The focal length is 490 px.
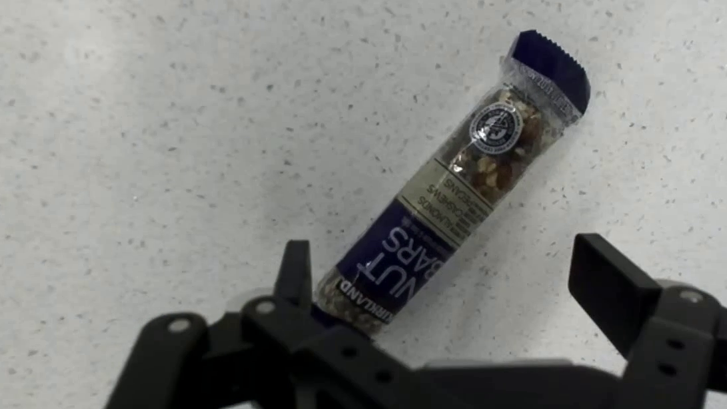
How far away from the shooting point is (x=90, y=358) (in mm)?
203

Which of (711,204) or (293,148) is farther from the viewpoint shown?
(711,204)

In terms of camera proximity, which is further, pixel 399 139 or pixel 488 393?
pixel 399 139

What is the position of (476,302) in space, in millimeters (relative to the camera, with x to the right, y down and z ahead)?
(56, 49, 243)

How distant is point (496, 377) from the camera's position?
92mm

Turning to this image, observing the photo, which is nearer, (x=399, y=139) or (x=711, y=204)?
(x=399, y=139)

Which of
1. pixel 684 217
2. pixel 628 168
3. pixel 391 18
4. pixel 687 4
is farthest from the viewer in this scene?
pixel 684 217

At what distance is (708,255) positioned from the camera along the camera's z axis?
0.269m

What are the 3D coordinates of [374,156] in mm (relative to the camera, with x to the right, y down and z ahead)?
(5, -20, 202)

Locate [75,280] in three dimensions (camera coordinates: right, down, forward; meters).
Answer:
(-0.114, 0.030, 0.190)

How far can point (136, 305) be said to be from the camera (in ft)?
0.655

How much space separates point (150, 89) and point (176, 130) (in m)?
0.017

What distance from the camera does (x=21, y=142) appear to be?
167 mm

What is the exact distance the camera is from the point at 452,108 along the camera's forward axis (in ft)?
0.663

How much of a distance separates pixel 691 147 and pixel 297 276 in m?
0.212

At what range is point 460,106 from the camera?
203 millimetres

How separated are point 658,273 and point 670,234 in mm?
23

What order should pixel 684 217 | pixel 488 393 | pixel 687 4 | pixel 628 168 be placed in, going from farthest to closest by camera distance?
1. pixel 684 217
2. pixel 628 168
3. pixel 687 4
4. pixel 488 393

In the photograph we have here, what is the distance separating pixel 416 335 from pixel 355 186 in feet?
0.283

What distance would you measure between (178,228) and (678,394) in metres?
0.169

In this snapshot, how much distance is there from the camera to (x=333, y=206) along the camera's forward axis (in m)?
0.205

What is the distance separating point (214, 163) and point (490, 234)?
12.8 centimetres

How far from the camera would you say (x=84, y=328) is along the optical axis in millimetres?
198
